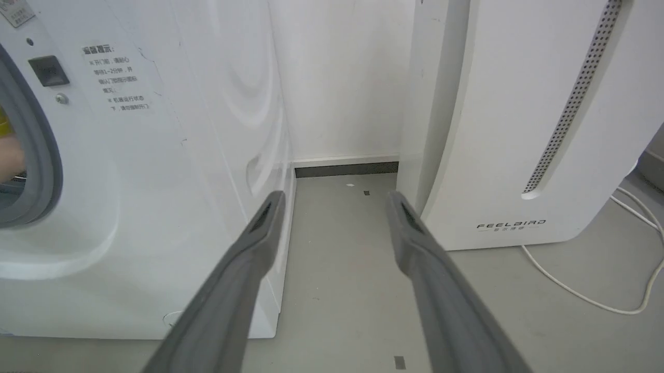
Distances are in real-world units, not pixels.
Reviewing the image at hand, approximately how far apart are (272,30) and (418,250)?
2.232 feet

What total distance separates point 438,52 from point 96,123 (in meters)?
0.41

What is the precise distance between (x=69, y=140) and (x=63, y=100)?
0.139 feet

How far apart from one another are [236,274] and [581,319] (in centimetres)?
66.4

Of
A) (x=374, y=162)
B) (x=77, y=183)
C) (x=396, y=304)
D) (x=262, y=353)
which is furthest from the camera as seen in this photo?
(x=374, y=162)

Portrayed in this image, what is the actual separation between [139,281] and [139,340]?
25.5cm

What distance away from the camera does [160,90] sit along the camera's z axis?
18.4 centimetres

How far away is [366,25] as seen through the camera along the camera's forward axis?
609mm

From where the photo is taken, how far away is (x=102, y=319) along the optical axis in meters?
0.40

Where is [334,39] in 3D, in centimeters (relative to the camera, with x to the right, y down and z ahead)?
(0.9, -35.8, 62.8)

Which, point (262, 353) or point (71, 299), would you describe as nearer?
point (71, 299)

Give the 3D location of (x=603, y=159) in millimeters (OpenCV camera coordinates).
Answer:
(468, -42, 416)

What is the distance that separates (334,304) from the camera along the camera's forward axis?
0.52 metres

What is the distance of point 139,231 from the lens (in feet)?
0.89

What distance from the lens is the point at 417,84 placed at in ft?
1.53

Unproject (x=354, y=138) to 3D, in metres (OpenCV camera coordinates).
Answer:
(0.072, -0.143, 0.792)

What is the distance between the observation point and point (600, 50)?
313 mm

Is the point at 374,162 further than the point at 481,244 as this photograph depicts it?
Yes

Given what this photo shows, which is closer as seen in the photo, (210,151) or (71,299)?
(210,151)

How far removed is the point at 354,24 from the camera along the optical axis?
608 millimetres

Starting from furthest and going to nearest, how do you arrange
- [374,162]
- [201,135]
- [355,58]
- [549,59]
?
[374,162], [355,58], [549,59], [201,135]

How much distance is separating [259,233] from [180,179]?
18.5 cm

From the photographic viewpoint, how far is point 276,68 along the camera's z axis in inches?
24.78
